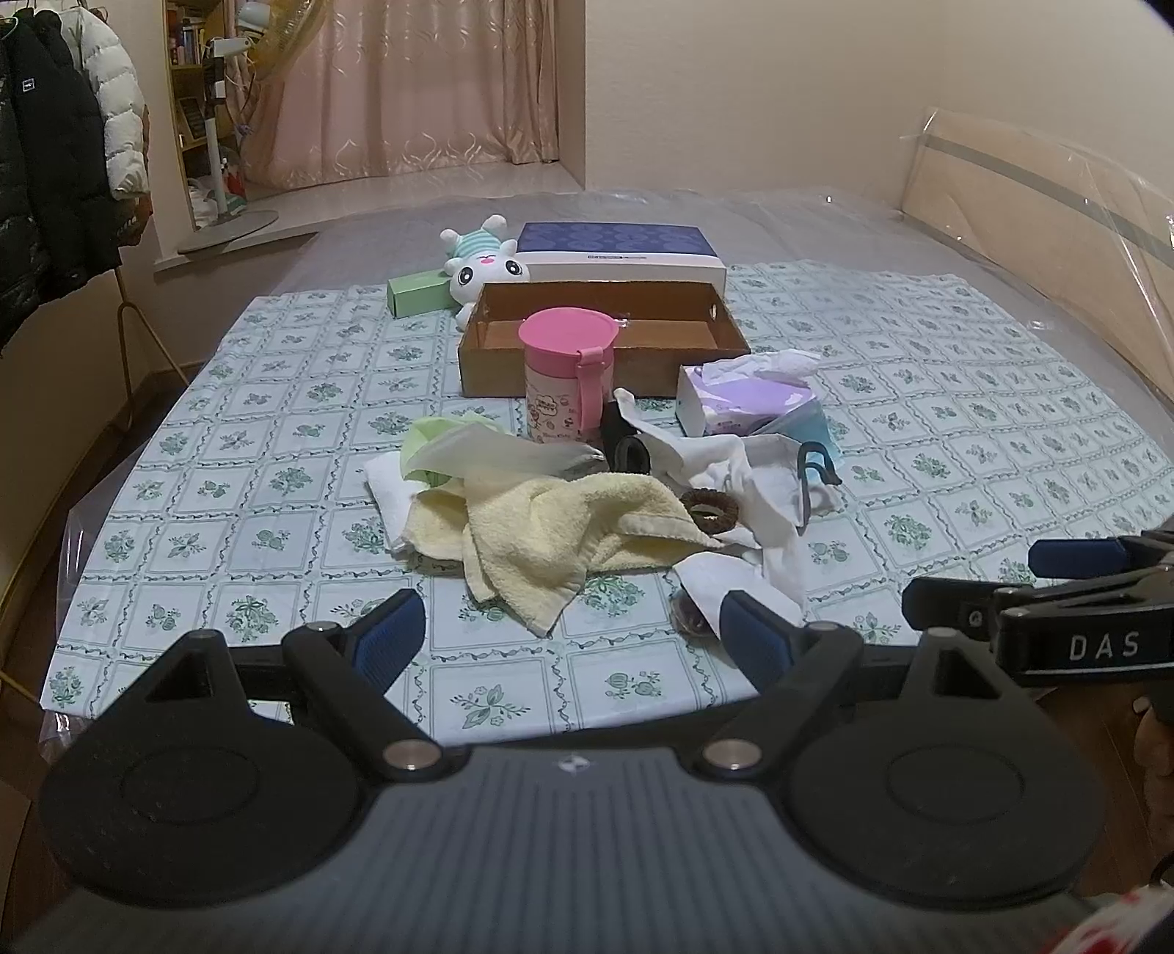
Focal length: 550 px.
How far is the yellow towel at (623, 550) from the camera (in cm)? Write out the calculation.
Real size ≈ 22.5 cm
Opposite edges: (446, 559), (721, 546)
Apparent size = sqrt((721 - 446)^2 + (559 - 546)^2) = 275 px
Depth = focal length * real size / apparent size = 550 * 22.5 / 275 = 45.0 cm
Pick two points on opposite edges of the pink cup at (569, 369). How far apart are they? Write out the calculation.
Real size ≈ 13.0 cm
Opposite edges: (567, 308), (572, 440)
Apparent size = sqrt((572 - 567)^2 + (440 - 308)^2) = 132 px
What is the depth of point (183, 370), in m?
1.63
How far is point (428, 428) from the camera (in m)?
0.56
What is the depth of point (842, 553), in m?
0.45
